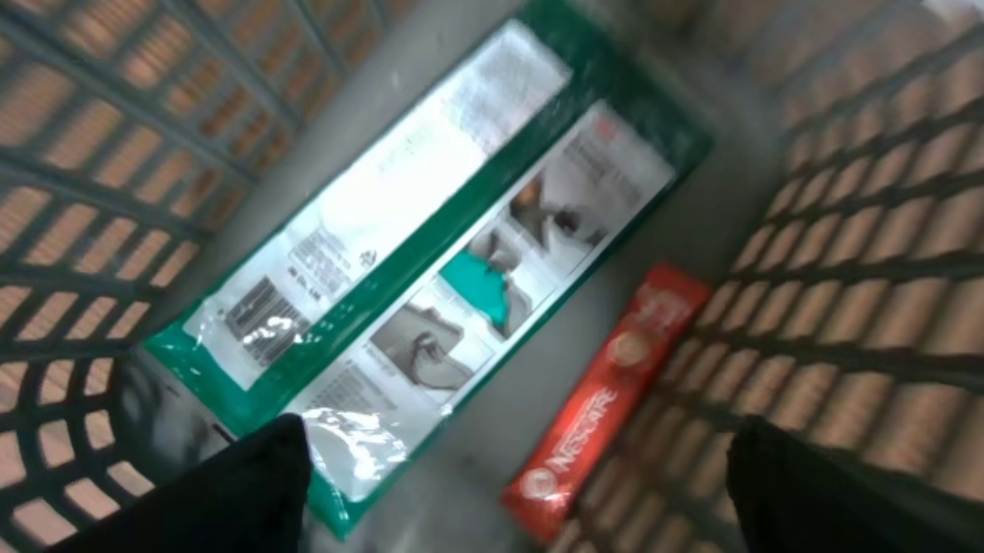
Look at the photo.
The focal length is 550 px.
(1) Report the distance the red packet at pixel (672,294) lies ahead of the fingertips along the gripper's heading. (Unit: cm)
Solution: Estimated 18.0 cm.
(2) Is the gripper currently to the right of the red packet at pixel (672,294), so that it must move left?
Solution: no
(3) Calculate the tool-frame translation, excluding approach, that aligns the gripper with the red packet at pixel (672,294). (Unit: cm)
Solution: It's 8.4 cm right and 7.5 cm down in the gripper's frame.
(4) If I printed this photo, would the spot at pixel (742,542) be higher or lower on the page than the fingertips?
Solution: The spot at pixel (742,542) is lower in the photo.
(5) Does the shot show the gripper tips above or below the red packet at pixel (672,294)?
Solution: In the shot, the gripper tips are below the red packet at pixel (672,294).
